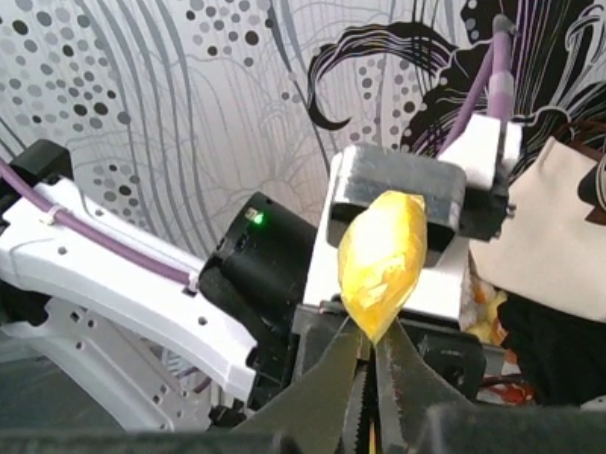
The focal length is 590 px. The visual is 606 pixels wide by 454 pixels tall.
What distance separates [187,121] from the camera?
2.391ft

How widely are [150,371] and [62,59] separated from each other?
36.4cm

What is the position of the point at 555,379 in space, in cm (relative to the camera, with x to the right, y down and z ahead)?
(27.8, 16.8, 61.7)

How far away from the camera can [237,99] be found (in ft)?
2.340

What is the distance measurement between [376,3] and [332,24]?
2.09 inches

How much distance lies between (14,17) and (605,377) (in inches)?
29.04

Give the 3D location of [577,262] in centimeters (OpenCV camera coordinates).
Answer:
(32.7, 4.2, 66.8)

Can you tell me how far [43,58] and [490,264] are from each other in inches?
22.62

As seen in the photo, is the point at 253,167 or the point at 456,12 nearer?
the point at 456,12

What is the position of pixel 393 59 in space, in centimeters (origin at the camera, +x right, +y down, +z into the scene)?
(10.6, -19.6, 69.2)

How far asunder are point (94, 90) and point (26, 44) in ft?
0.254

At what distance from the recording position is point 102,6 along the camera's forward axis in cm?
63.4

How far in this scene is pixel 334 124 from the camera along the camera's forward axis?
745 mm

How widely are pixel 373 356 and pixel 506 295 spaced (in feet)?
2.209

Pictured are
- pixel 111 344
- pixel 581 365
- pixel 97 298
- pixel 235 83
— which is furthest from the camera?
pixel 235 83

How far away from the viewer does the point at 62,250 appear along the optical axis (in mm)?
376

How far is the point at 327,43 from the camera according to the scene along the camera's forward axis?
2.210 ft

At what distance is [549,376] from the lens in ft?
2.027

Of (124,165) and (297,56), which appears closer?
(297,56)

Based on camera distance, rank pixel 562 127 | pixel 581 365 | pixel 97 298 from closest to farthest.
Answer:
1. pixel 97 298
2. pixel 581 365
3. pixel 562 127

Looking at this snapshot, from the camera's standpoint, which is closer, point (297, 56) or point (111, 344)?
point (111, 344)

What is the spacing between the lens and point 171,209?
814mm

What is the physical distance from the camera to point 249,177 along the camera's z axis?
0.790m
